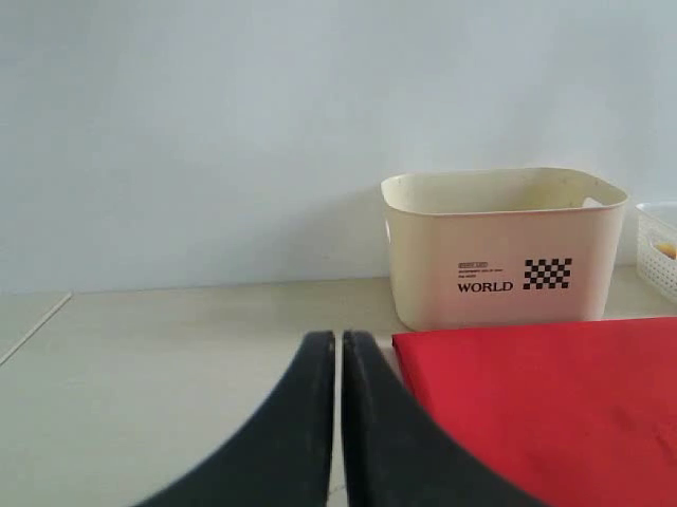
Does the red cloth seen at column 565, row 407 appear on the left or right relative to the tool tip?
right
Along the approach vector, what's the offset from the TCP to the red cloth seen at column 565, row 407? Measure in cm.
24.8
